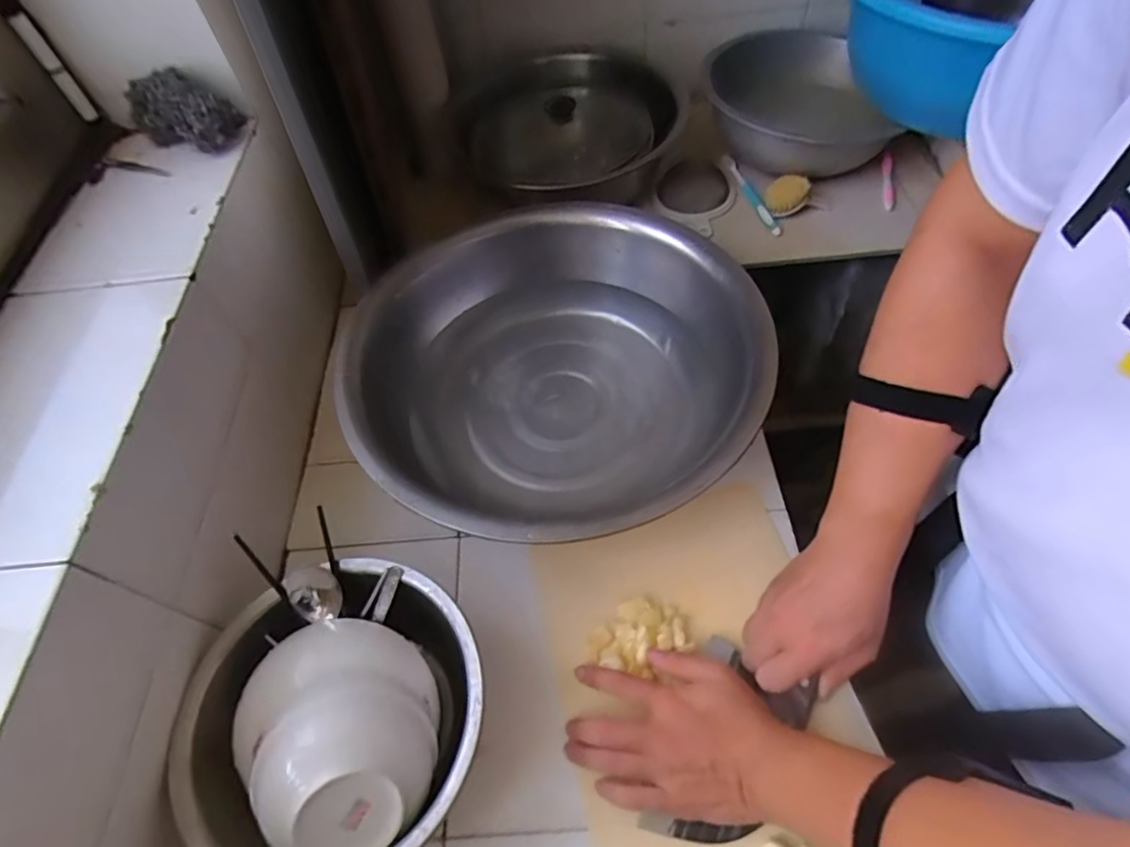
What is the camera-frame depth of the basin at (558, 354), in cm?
60.6
